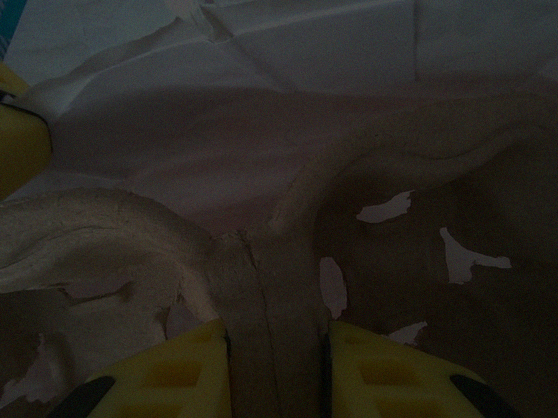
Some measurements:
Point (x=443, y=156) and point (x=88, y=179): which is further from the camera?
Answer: Point (x=88, y=179).
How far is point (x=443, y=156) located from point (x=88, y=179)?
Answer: 0.119 m.
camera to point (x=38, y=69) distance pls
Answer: 0.465 m.
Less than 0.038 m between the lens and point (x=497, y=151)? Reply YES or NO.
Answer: NO.
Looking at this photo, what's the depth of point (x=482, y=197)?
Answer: 0.110 m.
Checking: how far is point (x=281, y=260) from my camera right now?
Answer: 0.079 m.
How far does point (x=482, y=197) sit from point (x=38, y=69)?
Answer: 0.561 m.
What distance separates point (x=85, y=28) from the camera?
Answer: 0.431 m.
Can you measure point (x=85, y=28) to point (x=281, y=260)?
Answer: 0.492 m.
